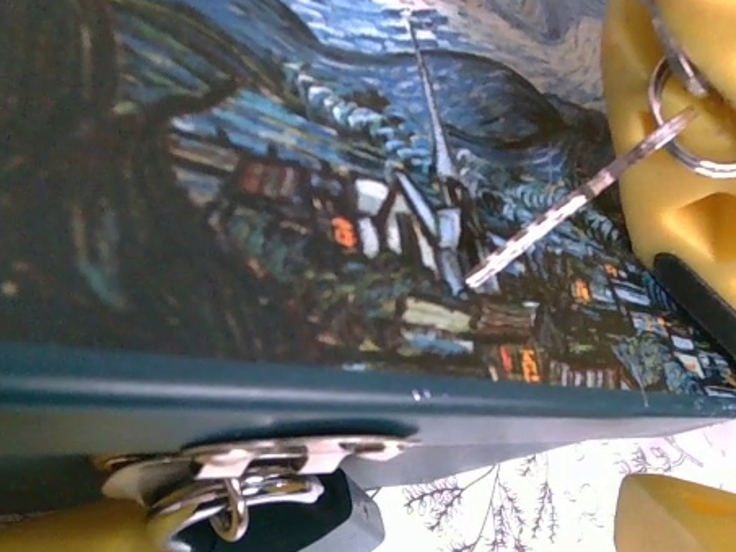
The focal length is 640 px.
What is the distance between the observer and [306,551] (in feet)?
0.25

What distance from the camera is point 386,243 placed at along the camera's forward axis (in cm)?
5.7

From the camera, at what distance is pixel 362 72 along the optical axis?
0.07m

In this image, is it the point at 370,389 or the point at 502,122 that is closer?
the point at 370,389

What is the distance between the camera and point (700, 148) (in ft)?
0.23

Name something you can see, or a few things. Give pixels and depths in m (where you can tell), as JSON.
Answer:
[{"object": "padlock", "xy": [277, 533], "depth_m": 0.075}, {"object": "metal hasp", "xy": [261, 455], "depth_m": 0.058}, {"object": "key ring", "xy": [704, 126]}]

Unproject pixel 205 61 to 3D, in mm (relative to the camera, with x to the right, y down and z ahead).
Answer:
(-13, -17, 52)

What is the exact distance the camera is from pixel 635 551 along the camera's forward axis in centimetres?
8.5

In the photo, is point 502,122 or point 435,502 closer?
point 502,122

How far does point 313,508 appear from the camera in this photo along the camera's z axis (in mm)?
74

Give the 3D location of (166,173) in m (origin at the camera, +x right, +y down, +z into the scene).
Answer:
(-0.014, -0.007, 0.045)

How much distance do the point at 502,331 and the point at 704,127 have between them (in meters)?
0.03

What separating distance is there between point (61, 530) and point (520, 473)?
12.2cm

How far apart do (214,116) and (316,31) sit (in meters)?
0.02

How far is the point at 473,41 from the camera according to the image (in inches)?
3.21

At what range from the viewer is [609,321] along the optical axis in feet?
0.25

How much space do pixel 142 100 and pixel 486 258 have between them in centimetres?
3.6

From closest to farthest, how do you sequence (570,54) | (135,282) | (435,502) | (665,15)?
1. (135,282)
2. (665,15)
3. (570,54)
4. (435,502)
